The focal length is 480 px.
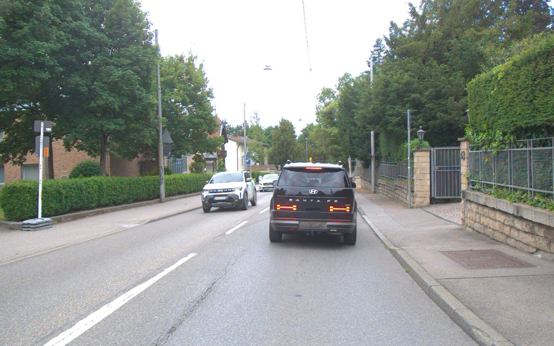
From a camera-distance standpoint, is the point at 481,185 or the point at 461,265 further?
the point at 481,185

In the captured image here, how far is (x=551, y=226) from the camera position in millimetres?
7144

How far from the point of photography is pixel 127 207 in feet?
71.7

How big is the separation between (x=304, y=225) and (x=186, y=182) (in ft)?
77.5

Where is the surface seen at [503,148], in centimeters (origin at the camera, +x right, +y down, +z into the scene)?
(436, -46, 924)

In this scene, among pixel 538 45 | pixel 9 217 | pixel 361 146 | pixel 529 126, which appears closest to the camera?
pixel 538 45

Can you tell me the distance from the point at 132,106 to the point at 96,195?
17.1ft

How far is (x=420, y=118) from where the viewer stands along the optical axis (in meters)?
20.2

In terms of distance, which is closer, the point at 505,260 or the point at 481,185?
the point at 505,260

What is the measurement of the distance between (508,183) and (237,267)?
17.3 ft

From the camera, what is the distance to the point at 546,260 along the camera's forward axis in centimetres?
720

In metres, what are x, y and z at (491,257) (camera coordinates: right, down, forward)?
(3.47, 1.31, 7.77)

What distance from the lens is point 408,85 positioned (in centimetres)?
2063

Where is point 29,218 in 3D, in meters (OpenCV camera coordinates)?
(-7.80, 1.38, 15.18)

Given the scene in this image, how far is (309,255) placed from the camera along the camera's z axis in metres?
9.01

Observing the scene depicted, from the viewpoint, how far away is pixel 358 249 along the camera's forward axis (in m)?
9.90

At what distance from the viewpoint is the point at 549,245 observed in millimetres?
7254

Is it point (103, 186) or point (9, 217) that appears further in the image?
point (103, 186)

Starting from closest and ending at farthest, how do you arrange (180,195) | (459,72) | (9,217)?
1. (9,217)
2. (459,72)
3. (180,195)

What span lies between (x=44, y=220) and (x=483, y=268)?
41.7ft

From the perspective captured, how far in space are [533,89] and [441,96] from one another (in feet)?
44.1

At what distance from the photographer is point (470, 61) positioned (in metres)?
20.0

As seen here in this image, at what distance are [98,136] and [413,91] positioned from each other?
15221 mm
